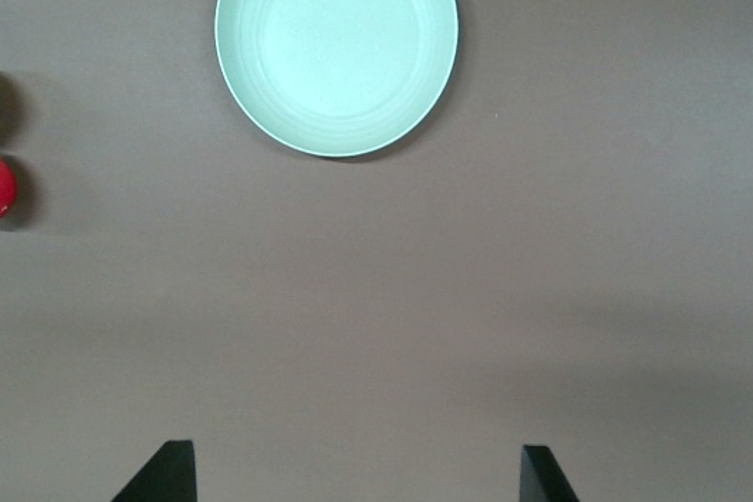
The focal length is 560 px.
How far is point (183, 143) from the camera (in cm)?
55.8
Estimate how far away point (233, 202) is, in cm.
56.5
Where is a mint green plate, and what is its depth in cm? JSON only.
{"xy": [336, 23], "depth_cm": 52.7}
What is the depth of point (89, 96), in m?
0.557
